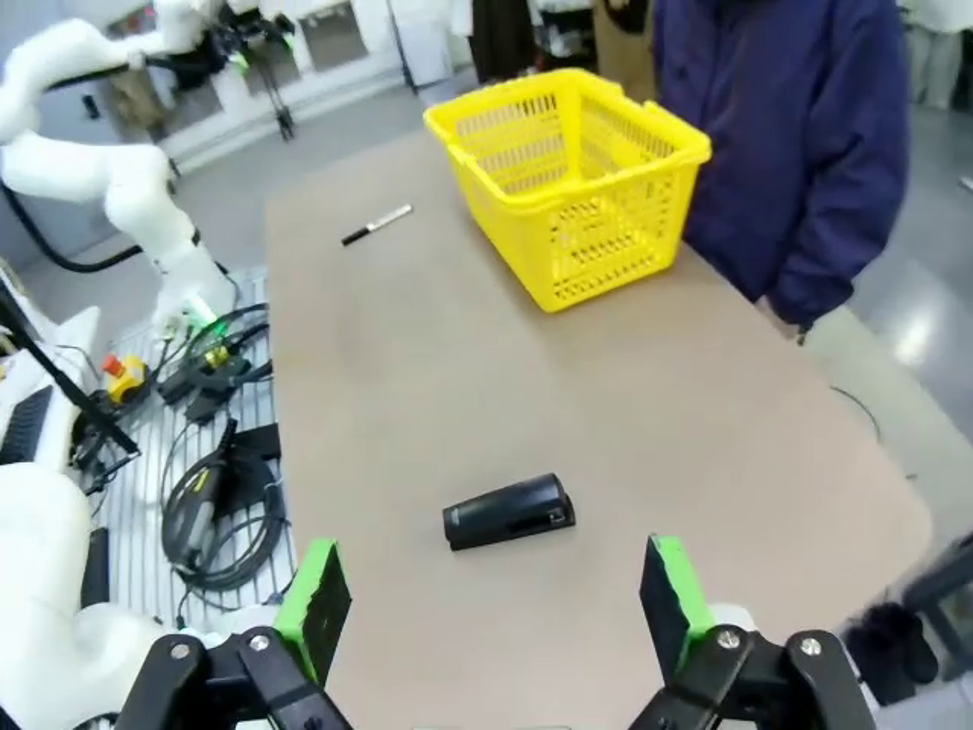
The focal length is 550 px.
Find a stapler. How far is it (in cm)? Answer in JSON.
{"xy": [510, 513], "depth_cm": 47.0}
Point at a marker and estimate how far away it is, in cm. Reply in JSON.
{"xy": [376, 224], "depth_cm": 90.8}
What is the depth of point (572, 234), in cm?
57.8
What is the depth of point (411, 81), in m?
3.805
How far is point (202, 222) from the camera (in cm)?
307.2
